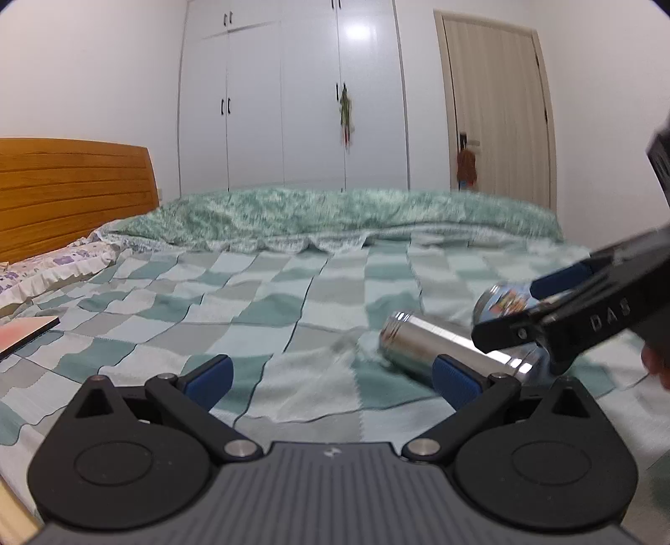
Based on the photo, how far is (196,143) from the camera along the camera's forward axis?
2083mm

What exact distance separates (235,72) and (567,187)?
2.683 m

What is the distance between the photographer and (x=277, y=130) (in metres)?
2.019

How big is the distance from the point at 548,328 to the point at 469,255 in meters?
0.721

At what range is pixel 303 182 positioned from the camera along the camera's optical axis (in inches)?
82.95

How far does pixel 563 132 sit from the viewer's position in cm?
173.7

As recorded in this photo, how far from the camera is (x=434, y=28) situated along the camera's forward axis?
5.550 feet

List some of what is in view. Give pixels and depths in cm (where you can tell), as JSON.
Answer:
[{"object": "steel cup", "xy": [448, 346]}, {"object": "blue cup", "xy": [501, 300], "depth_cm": 30.0}]

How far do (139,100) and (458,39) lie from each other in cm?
232.4

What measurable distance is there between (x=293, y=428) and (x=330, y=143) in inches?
82.14

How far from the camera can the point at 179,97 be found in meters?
1.978

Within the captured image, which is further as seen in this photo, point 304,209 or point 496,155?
point 496,155

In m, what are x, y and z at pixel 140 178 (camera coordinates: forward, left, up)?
(1.591, 1.187, 0.626)

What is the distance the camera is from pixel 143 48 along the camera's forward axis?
1401 mm

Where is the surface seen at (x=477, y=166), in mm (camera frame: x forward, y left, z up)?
(1967, -1029, 810)

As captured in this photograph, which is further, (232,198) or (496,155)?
(496,155)

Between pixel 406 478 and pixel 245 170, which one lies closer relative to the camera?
pixel 406 478

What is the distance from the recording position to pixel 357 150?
6.614ft
